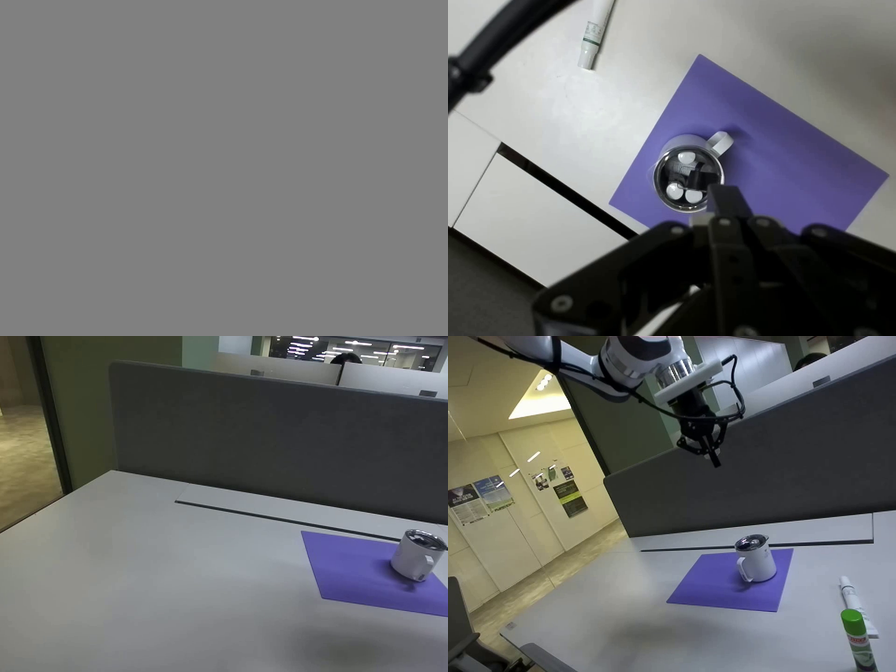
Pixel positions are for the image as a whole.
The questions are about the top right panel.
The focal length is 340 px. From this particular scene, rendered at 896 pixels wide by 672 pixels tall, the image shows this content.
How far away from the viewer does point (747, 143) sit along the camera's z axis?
49.5 centimetres

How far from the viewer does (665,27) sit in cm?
46.1

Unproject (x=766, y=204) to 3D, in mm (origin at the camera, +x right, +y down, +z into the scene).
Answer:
(141, 56, 518)

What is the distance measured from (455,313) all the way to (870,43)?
2.216ft

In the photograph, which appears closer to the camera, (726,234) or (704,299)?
(704,299)

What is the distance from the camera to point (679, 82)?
477 millimetres

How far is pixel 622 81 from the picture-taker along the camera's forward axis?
1.575 ft

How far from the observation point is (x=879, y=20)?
45.1cm

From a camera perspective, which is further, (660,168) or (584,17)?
(584,17)

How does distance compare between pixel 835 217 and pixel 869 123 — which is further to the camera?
pixel 835 217

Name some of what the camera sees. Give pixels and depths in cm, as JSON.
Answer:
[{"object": "lid", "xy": [685, 175], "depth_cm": 42.4}]

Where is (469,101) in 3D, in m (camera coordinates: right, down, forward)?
(-0.297, -0.097, 0.495)

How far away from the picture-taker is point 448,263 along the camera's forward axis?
51.9cm

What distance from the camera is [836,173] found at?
0.501 m

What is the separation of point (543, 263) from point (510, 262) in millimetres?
58

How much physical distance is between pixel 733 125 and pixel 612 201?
0.703ft

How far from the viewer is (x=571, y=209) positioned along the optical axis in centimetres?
53.4
